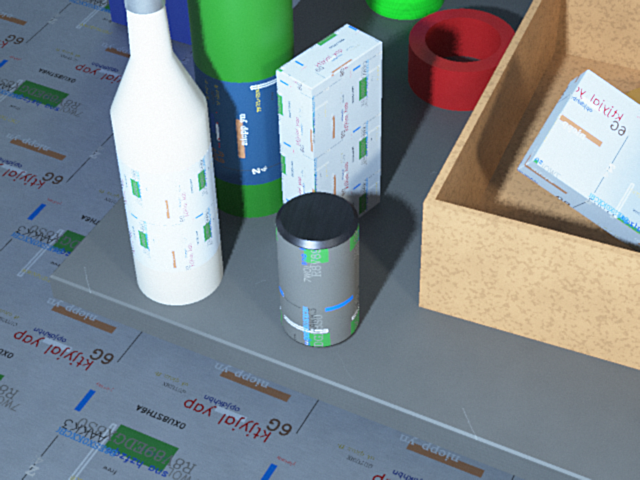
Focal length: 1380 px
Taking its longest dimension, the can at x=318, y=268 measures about 5 in.
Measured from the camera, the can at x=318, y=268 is 43 in away.
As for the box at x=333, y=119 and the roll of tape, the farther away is the roll of tape.
